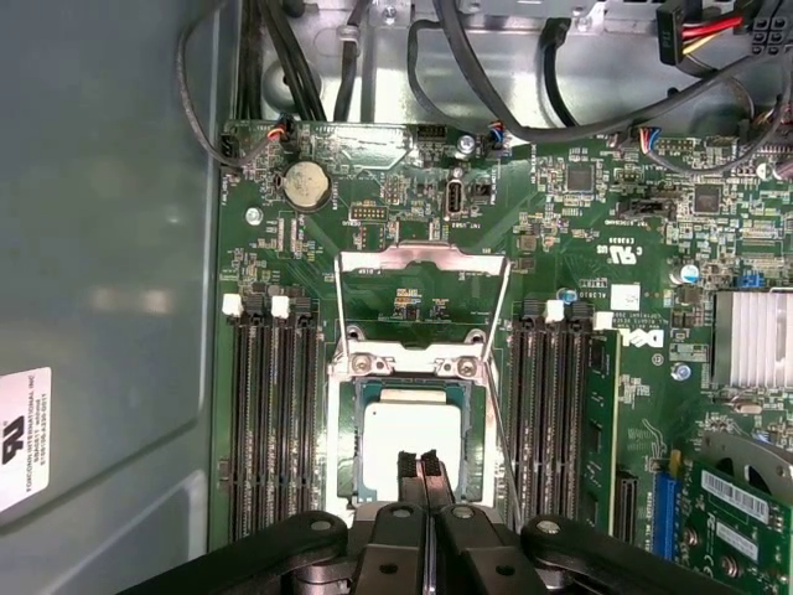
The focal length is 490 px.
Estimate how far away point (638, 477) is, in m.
0.221
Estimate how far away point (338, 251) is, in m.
0.223
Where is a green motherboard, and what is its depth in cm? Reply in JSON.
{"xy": [615, 242], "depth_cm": 22.2}
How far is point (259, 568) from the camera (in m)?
0.090
